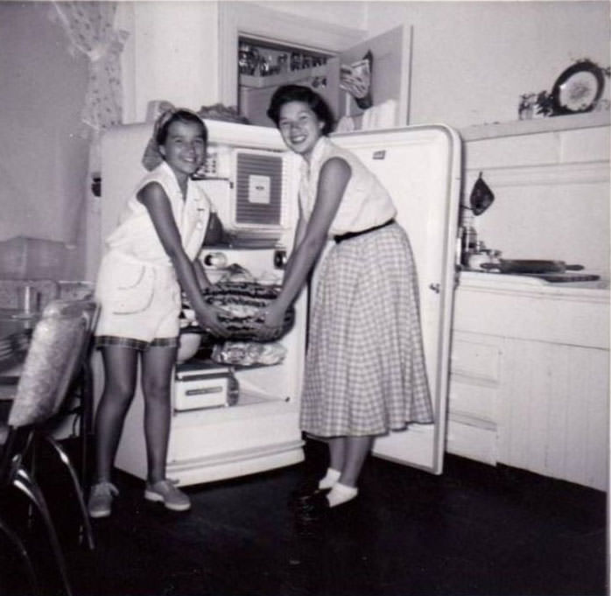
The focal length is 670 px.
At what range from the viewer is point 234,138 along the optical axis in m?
2.59

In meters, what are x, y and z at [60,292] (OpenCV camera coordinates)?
(-1.04, -0.02, 2.86)

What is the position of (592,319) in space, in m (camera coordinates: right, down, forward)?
(1.08, 0.08, 2.53)

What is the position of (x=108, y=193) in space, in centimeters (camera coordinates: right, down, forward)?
(-78, -41, 265)

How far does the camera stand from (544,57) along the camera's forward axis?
127 inches

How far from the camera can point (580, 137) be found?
302 cm

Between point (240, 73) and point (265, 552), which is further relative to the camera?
point (240, 73)

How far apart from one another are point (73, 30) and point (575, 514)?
9.02ft

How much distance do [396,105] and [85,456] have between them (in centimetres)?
241

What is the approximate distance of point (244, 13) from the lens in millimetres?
3482

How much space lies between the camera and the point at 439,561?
200cm

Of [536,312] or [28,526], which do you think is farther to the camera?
[536,312]

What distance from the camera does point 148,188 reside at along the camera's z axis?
84.9 inches

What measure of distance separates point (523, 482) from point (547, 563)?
2.22 ft

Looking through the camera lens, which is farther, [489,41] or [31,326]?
[489,41]

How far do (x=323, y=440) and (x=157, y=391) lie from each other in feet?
3.28

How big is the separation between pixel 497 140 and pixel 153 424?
2159 millimetres

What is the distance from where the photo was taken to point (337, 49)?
13.1ft

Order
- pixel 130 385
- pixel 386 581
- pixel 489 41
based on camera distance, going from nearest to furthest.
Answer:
pixel 386 581 < pixel 130 385 < pixel 489 41

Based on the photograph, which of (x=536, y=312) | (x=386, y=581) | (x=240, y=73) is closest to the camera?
(x=386, y=581)

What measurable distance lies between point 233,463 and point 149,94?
172 centimetres

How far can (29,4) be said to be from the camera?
8.82 feet

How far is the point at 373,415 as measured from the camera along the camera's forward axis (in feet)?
7.43
